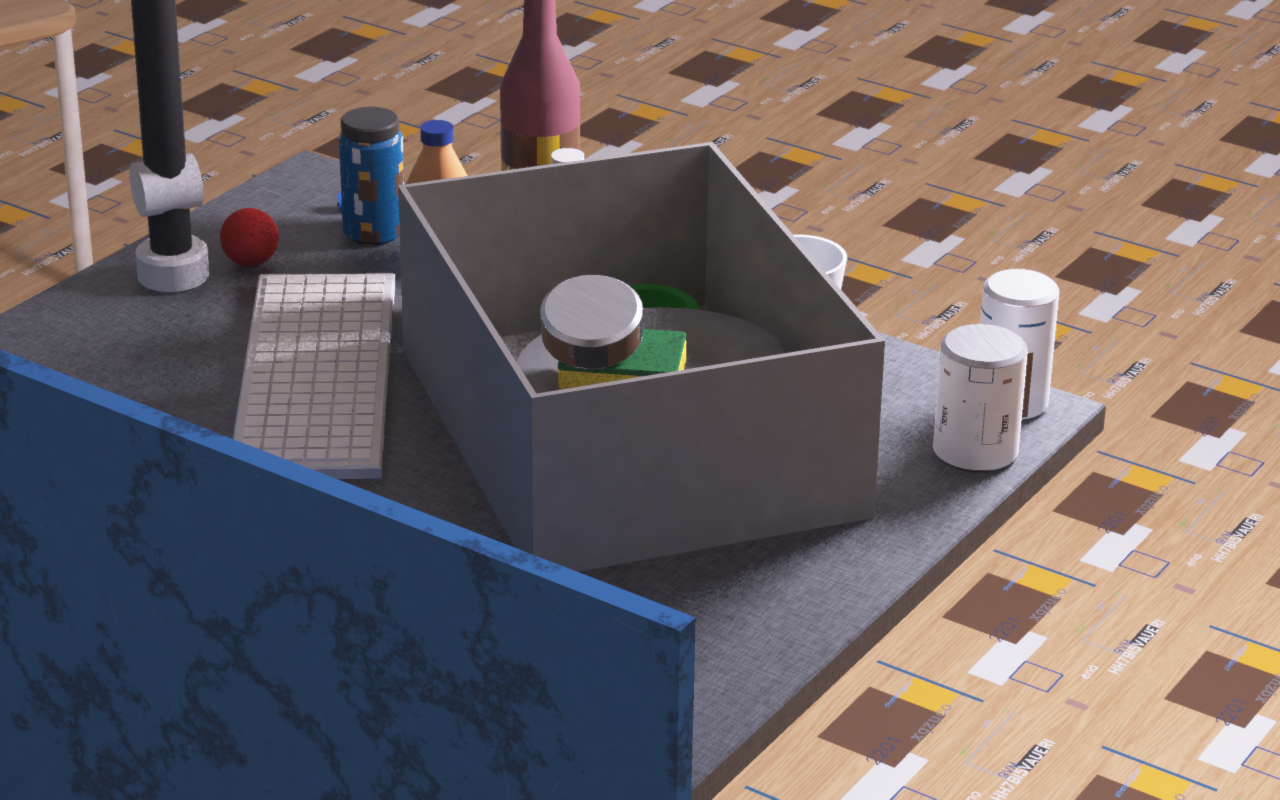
The distance between the camera and the can located at column 979, row 398 comes out to 2.45 m.
The distance between the camera and the ball located at column 249, row 237 comes out to 2.77 m.
The distance between the camera and the keyboard located at column 319, row 371 comes out to 2.60 m.
The distance between the camera and the point at column 548, row 357 comes out to 2.49 m.
